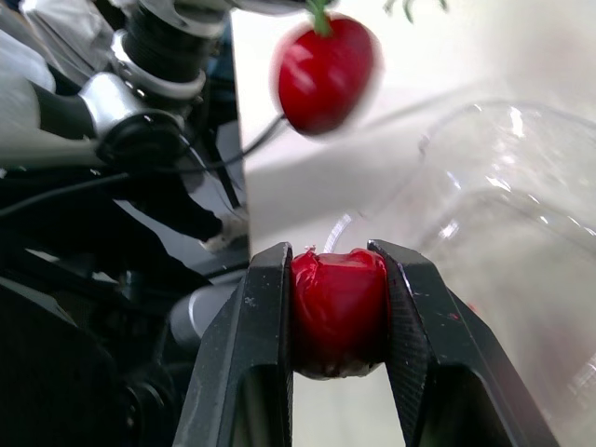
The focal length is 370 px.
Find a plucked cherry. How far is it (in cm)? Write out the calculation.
Position in the image: (338, 307)
Edge pixels: (340, 254), (340, 377)
Apparent size = 377 - 254 = 123 px
Actual size ≈ 2.6 cm
Depth = focal length * actual size / apparent size = 370 * 2.6 / 123 = 7.8 cm
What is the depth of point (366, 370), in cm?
8.0
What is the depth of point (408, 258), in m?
0.079
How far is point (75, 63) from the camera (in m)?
0.897
